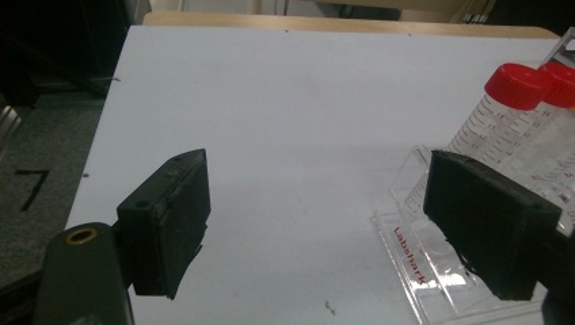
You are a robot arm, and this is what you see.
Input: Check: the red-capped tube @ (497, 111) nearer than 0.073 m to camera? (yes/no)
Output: no
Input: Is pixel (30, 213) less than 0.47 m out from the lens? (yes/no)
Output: no
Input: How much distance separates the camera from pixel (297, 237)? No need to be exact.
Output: 0.20 m
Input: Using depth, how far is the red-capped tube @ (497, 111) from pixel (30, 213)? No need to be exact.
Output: 1.18 m
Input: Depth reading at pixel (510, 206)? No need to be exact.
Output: 0.07 m
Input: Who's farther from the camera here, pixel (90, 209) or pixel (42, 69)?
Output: pixel (42, 69)
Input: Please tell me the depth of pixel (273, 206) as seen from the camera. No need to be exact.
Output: 0.21 m
